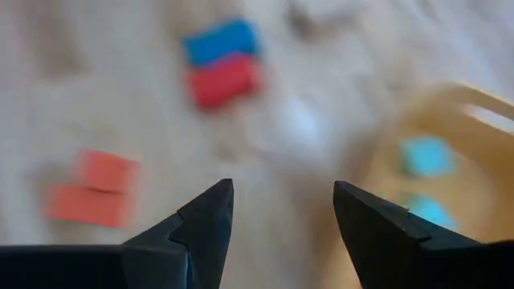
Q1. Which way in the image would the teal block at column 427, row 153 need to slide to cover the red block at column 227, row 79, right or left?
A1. left

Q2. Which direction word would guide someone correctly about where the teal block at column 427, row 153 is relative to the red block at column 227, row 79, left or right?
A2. right

